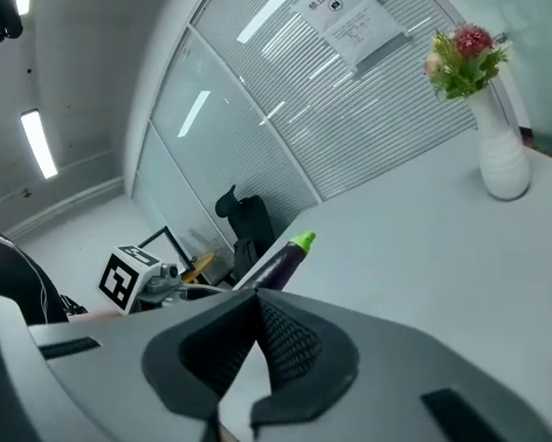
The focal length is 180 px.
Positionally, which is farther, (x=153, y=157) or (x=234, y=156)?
(x=153, y=157)

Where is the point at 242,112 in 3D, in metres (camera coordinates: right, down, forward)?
(-0.214, -0.716, 1.032)

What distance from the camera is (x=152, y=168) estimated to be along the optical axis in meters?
1.97

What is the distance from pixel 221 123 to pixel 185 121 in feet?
1.53

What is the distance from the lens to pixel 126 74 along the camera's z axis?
133.8cm

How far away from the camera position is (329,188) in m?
1.02

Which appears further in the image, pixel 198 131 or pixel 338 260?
pixel 198 131

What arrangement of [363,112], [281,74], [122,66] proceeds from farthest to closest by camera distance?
[122,66]
[281,74]
[363,112]

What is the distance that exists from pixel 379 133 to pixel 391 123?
7.6 centimetres

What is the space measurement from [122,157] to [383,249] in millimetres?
3757

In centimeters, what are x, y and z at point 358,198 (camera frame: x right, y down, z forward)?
(37.2, -9.8, 75.7)

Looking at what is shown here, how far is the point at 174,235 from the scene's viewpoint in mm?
2510

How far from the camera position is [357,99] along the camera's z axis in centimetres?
71.5

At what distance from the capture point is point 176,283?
0.767ft

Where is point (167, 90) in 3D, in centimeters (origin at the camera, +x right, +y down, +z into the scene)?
(-100.6, -122.1, 122.8)

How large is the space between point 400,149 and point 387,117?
0.16m

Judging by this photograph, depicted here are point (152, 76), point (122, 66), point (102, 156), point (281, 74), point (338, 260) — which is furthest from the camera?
point (102, 156)

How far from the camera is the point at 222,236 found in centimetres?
182.6

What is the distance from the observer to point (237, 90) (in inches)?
37.92

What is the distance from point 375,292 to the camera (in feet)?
0.99

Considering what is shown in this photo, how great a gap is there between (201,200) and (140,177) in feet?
5.08

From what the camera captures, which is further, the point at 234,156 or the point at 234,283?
the point at 234,283

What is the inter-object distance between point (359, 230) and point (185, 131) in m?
1.61
